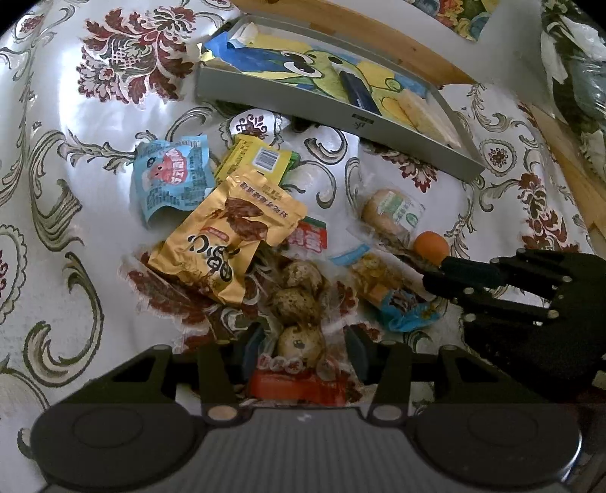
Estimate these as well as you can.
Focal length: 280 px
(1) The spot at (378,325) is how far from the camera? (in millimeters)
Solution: 181
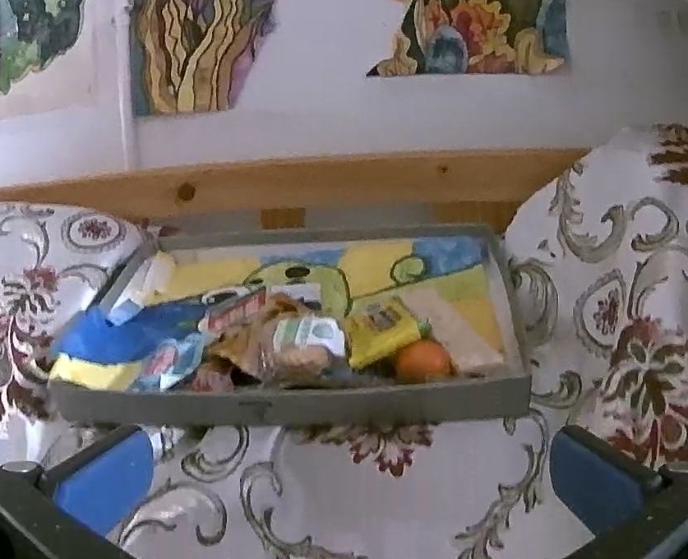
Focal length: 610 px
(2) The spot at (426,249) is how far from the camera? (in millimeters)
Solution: 602
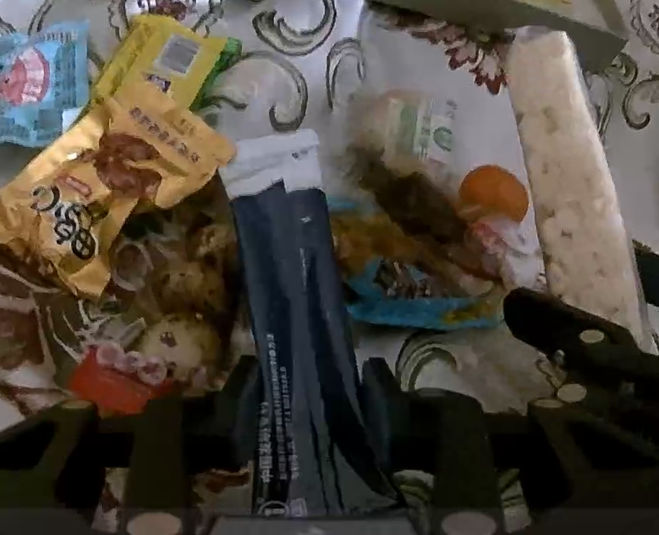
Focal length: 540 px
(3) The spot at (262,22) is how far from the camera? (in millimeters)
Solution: 258
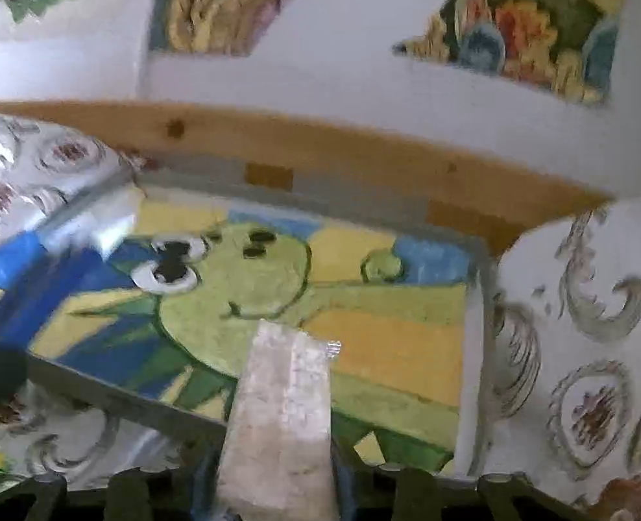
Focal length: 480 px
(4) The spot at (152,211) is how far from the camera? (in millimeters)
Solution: 450
